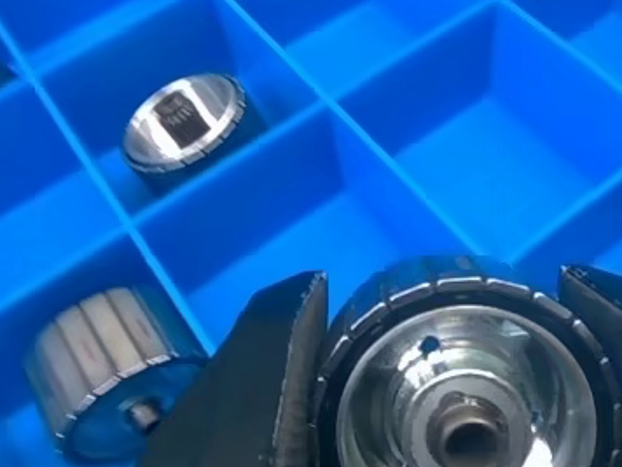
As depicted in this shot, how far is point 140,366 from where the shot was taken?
5.54 inches

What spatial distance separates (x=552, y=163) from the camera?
0.177 meters

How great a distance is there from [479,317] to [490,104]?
5.04 inches

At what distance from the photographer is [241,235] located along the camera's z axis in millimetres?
173

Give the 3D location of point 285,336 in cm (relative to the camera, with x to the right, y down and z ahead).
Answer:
(-0.3, 1.1, 7.7)

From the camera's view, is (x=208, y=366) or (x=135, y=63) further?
(x=135, y=63)

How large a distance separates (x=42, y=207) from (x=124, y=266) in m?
0.056

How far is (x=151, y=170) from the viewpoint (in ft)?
0.589

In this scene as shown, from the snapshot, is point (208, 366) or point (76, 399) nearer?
point (208, 366)

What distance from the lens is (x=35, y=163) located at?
0.196m

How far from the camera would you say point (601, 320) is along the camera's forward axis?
79mm

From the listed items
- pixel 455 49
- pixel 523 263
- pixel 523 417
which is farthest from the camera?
pixel 455 49

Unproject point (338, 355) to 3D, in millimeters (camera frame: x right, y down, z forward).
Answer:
(3, 14, 76)

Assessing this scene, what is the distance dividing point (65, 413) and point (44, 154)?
85 mm

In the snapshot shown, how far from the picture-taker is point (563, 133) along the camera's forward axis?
0.567ft

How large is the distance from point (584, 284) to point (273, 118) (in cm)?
13.0

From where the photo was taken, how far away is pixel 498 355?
75 millimetres

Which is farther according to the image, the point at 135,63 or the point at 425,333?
the point at 135,63

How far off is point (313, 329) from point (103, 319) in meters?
0.077

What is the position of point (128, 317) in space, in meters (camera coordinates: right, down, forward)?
(-0.038, 0.018, 0.149)

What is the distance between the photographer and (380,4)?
21.9 centimetres

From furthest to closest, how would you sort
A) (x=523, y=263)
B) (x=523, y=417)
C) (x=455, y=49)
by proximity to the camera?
(x=455, y=49), (x=523, y=263), (x=523, y=417)
